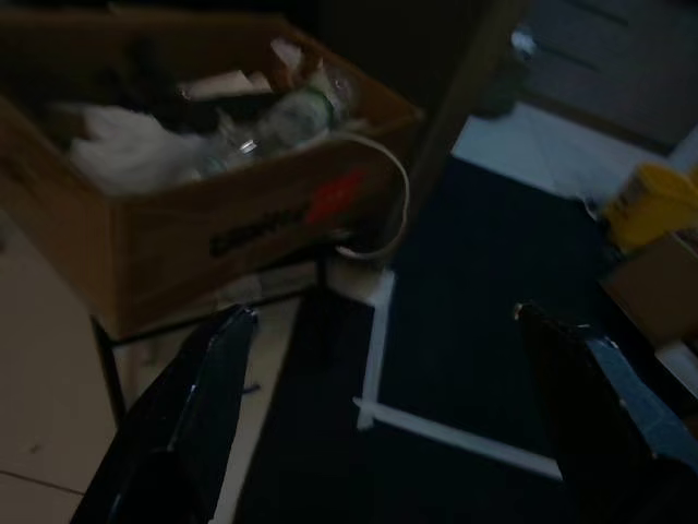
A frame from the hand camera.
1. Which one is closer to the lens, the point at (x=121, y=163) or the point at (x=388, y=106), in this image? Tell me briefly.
Closer: the point at (x=121, y=163)
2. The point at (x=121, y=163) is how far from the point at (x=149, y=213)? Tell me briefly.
About 0.05 metres, straight-line.
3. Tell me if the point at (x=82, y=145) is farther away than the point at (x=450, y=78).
No
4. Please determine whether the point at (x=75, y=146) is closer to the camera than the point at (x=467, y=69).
Yes
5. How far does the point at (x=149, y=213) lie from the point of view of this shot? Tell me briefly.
Estimated at 0.33 metres.
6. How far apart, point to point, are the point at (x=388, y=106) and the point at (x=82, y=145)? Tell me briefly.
0.41 metres
